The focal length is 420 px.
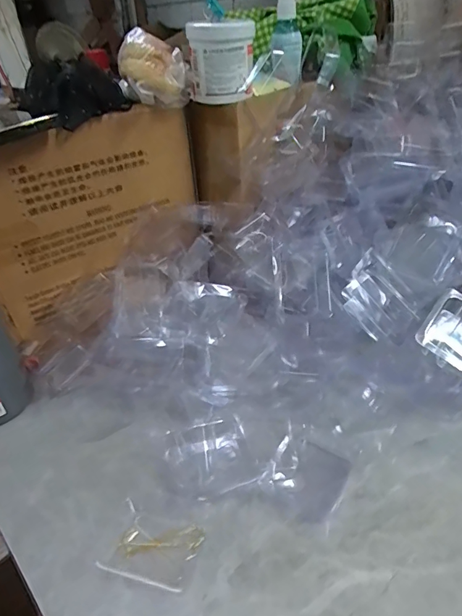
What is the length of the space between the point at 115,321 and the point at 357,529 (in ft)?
1.04

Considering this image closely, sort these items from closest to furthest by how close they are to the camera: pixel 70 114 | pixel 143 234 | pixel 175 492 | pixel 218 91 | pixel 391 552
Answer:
pixel 391 552 < pixel 175 492 < pixel 70 114 < pixel 218 91 < pixel 143 234

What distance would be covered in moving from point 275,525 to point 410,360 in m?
0.23

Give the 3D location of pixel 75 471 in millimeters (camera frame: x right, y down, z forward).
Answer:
(-152, 160, 409)

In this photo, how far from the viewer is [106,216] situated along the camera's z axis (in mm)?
527

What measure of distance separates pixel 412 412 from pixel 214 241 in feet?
0.99

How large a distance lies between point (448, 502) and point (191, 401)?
0.27 meters

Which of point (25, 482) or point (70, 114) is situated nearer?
point (25, 482)

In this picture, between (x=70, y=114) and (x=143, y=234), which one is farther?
(x=143, y=234)

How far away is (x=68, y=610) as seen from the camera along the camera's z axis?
0.31 meters

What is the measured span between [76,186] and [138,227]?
0.309 feet

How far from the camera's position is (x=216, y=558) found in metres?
0.34

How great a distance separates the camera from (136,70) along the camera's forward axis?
0.47 m

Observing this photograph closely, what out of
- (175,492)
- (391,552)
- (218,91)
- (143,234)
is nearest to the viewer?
(391,552)

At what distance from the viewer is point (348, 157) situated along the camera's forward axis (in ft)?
1.64

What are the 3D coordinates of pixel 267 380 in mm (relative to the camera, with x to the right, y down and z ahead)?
(42, 84, 480)

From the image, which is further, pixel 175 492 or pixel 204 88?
pixel 204 88

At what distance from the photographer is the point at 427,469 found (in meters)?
0.39

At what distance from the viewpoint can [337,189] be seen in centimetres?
51.2

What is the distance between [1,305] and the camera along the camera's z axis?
0.53 meters

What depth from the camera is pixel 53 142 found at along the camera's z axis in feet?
1.45

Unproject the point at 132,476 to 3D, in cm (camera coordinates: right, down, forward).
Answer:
(-9.5, 16.3, 40.1)

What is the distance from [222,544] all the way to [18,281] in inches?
14.56
